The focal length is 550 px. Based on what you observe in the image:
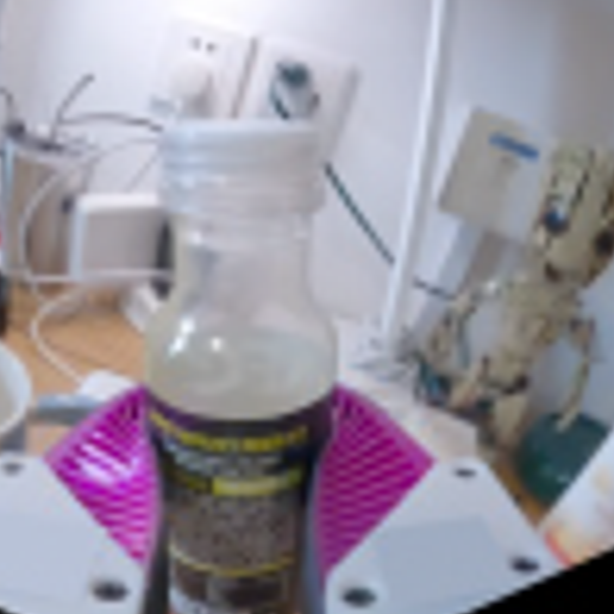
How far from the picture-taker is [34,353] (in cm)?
36.5

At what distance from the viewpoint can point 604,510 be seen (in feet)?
0.94

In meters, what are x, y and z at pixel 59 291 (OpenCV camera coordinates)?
(-0.204, -0.005, 0.427)

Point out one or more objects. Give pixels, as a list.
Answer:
- clear bottle (241, 404)

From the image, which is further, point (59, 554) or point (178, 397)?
point (178, 397)

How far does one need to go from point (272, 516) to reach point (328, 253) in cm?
39.9

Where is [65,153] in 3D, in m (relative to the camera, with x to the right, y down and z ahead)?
(-0.188, -0.114, 0.386)

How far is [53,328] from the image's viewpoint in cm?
39.6

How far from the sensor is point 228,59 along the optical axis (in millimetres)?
446

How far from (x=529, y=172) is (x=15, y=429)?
0.38 meters

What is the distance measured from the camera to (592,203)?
0.959 feet

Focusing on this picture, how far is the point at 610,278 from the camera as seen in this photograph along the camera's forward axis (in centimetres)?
46.1

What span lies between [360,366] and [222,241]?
0.35 meters

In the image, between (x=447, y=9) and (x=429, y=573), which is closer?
(x=429, y=573)

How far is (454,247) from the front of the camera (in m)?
0.46

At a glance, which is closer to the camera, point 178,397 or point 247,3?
point 178,397

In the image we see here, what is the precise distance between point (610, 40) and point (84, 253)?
18.76 inches

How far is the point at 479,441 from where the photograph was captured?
0.39 meters
